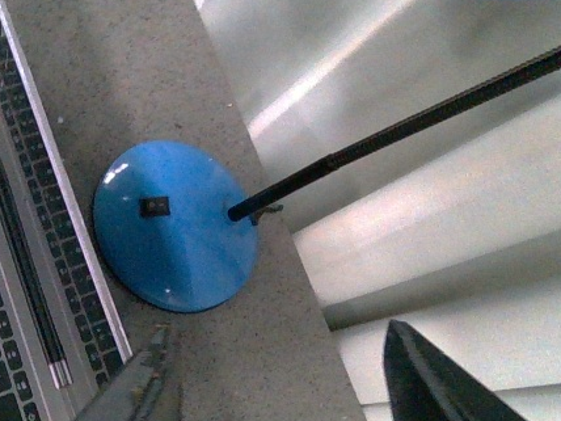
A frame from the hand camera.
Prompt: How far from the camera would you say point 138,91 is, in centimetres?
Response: Somewhere near 44 centimetres.

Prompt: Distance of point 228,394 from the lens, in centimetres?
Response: That's 39 centimetres.

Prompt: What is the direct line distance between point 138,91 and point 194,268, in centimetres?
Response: Somewhere around 17 centimetres.

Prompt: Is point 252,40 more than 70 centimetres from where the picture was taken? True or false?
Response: False

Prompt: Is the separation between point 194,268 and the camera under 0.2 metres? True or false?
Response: False

